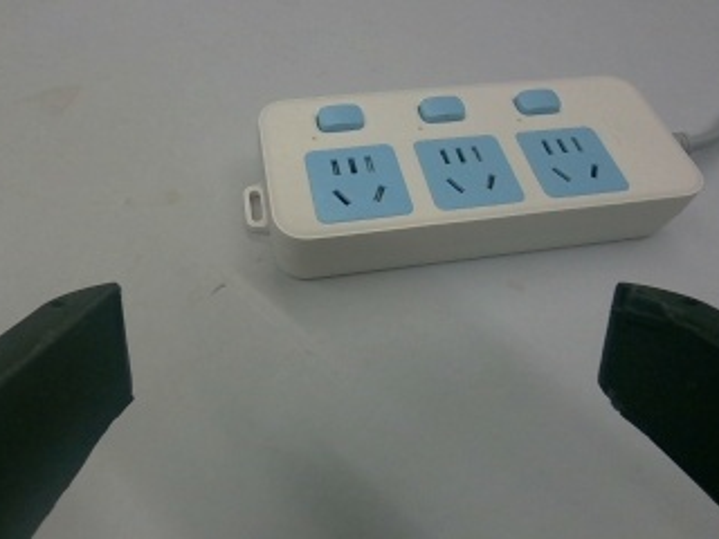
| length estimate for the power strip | 174 millimetres. |
